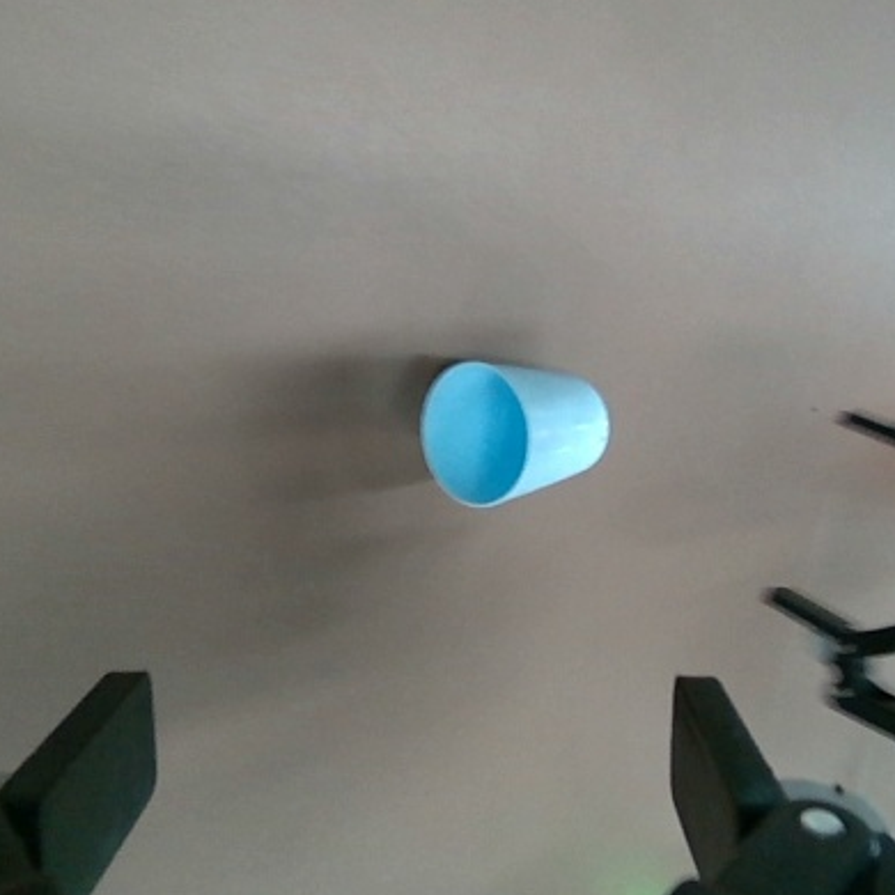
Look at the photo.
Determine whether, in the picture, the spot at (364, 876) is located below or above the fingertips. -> below
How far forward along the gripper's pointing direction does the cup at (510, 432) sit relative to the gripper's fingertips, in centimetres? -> 27.0 centimetres
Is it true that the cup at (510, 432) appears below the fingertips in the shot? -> no
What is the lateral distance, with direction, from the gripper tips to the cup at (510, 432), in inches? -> right 1.2 inches
